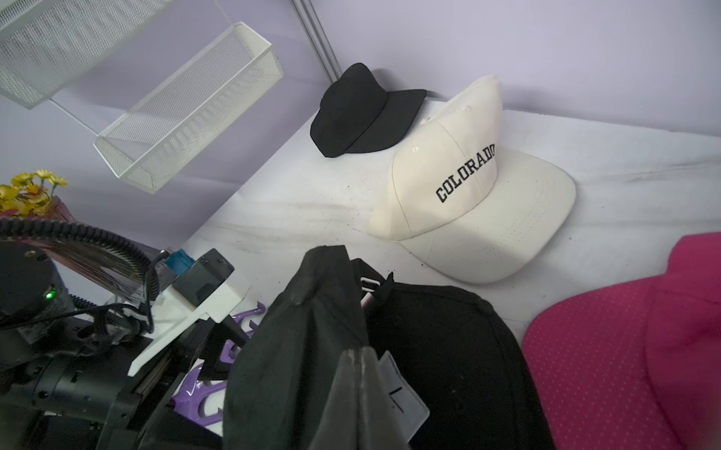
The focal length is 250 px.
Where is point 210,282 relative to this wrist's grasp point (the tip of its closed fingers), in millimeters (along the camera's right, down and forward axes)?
(-113, -6, 98)

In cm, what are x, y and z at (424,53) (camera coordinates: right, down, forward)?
(12.3, -27.9, 45.4)

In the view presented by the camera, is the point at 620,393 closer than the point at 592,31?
Yes

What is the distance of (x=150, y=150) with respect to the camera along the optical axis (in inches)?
15.84

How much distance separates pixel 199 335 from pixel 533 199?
0.357 metres

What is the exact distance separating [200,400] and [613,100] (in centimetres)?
61.7

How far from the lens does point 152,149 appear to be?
0.404 m

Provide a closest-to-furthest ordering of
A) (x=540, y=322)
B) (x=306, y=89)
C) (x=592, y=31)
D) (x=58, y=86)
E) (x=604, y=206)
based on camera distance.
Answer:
(x=540, y=322) → (x=604, y=206) → (x=592, y=31) → (x=58, y=86) → (x=306, y=89)

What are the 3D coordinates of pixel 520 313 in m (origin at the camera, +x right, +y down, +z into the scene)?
(0.151, 0.081, 0.232)

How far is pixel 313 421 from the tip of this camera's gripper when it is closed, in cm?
3.5

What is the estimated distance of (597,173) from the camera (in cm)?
26.9

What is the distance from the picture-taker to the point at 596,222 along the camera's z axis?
245mm

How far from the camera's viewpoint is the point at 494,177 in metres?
0.297

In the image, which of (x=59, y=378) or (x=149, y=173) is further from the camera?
(x=149, y=173)

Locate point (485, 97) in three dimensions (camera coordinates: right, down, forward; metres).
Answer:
(0.144, -0.127, 0.281)

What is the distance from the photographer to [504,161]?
322 millimetres

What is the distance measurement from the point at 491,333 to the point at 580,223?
0.152 metres

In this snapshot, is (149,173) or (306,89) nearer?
(149,173)

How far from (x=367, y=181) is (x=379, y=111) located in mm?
148

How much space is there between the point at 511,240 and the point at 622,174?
0.432 ft

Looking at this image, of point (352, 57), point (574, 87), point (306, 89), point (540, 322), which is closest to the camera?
point (540, 322)

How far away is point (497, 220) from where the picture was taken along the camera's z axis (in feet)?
0.891

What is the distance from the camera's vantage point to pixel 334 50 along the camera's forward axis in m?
0.649

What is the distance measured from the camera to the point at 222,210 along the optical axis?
1.953 feet

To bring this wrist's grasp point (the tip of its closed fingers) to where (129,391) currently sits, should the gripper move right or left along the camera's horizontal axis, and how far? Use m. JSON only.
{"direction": "left", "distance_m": 0.153}

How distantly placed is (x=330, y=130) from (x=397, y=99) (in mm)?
144

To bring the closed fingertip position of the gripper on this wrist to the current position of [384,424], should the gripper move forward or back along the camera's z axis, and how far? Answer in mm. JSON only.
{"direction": "back", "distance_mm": 34}
